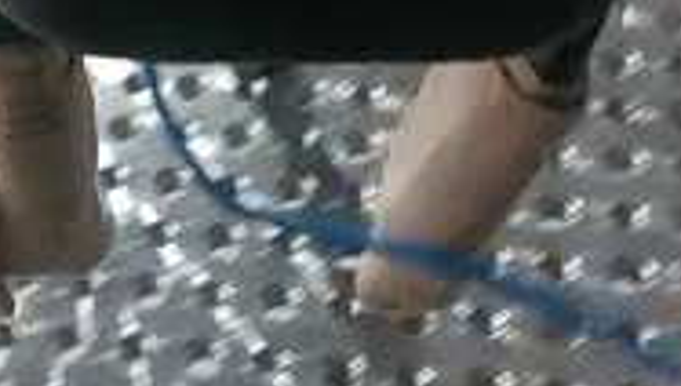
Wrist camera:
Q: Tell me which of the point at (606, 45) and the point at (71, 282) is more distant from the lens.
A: The point at (606, 45)
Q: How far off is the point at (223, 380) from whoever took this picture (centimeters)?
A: Around 22.5 cm
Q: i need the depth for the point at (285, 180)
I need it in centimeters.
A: Around 25.2 cm
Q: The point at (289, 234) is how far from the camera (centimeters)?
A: Around 24.5 cm
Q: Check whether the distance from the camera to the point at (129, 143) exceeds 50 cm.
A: No
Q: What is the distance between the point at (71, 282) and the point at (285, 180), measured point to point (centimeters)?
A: Around 5.4 cm
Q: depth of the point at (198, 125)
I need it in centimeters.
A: Around 26.1 cm
